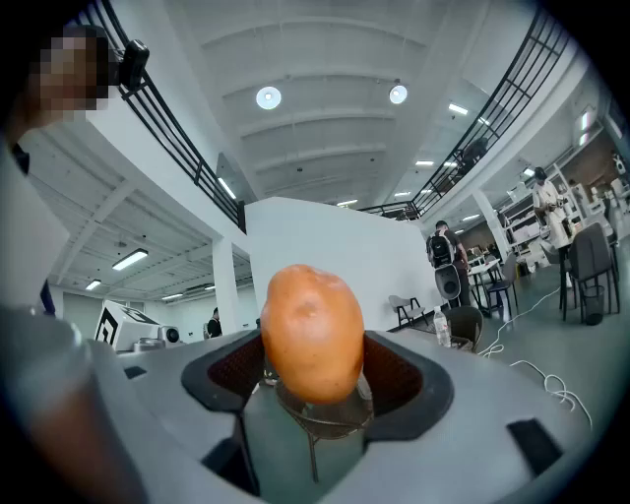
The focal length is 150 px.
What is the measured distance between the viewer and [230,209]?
2.77 metres

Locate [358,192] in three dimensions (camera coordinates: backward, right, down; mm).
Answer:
(-7087, 2220, -3240)

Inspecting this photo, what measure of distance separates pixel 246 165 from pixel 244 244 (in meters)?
2.78

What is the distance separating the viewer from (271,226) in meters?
2.96

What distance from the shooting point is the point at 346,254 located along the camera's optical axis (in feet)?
9.39

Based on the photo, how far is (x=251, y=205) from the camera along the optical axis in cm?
310.0

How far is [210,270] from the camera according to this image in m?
3.36

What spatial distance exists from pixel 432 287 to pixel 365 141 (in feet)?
17.59

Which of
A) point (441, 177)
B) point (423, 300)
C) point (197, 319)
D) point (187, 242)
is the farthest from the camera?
point (197, 319)

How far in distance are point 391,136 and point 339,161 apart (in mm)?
2326

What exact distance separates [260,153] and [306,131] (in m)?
1.62

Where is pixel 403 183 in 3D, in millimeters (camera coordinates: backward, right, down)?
(-6129, 4216, -3477)

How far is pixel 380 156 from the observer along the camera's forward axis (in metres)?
5.15

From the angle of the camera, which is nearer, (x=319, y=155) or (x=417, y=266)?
(x=417, y=266)

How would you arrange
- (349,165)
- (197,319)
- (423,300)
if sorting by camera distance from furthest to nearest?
(349,165)
(197,319)
(423,300)

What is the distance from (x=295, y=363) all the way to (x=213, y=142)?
398.4 cm

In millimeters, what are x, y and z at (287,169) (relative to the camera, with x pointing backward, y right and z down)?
(-4838, -976, -3081)

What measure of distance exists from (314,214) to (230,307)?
2287 mm

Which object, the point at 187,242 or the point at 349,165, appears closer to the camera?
the point at 187,242

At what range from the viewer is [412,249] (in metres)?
2.92

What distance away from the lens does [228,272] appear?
1904mm

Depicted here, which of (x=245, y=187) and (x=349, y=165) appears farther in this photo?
(x=349, y=165)

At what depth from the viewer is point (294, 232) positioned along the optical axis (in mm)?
2928
